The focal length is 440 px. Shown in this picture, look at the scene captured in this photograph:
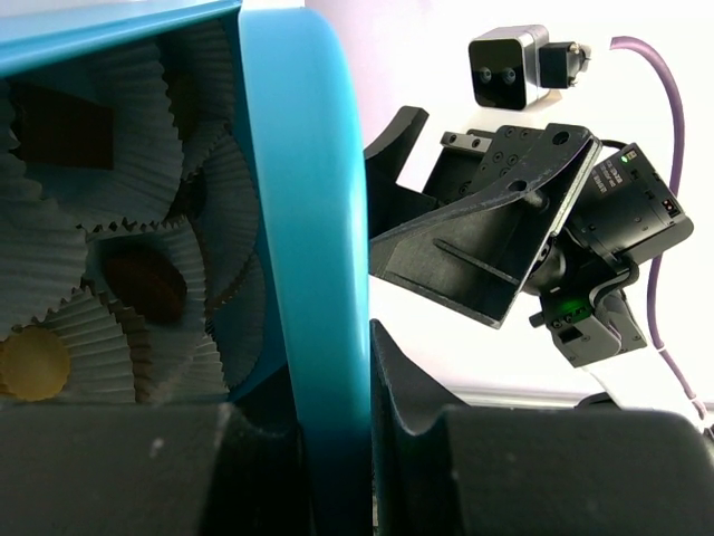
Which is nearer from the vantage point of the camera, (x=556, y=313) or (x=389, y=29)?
(x=556, y=313)

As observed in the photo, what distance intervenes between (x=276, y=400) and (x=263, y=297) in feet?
0.65

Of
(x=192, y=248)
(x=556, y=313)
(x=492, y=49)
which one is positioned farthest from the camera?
(x=556, y=313)

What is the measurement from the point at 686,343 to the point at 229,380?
2.585ft

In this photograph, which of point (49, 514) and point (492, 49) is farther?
point (492, 49)

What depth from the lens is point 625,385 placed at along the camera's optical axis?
1.260ft

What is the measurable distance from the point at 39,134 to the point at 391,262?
0.13 m

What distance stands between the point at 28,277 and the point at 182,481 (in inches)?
4.15

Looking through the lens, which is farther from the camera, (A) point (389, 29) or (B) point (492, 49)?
(A) point (389, 29)

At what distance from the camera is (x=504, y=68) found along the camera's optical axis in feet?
0.83

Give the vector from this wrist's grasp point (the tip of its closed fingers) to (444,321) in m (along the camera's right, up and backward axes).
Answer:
(0.167, -0.078, -0.683)

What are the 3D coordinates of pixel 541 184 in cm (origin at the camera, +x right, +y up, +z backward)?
(8.1, 3.8, -19.3)

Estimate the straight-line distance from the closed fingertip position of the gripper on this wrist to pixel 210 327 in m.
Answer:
0.09

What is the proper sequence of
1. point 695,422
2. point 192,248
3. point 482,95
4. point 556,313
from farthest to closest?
1. point 695,422
2. point 556,313
3. point 482,95
4. point 192,248

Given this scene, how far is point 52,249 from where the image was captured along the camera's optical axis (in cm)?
11.4

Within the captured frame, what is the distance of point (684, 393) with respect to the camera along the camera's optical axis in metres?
0.41

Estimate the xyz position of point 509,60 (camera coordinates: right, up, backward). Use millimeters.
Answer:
(86, 120, -249)

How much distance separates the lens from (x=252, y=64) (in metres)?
0.05

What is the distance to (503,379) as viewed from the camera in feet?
2.81

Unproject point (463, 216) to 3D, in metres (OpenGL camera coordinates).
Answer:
(0.046, 0.024, -0.190)

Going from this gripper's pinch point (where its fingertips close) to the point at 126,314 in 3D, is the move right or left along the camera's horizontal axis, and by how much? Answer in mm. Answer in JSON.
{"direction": "left", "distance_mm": 71}

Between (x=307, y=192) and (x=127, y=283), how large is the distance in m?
0.14

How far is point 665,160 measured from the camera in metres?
0.59

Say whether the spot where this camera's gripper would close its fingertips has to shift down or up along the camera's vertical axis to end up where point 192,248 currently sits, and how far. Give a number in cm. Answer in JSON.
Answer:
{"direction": "up", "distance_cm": 2.8}

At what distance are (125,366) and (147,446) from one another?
5.13 inches

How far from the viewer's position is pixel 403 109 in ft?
0.98

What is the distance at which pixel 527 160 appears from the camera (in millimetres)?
205
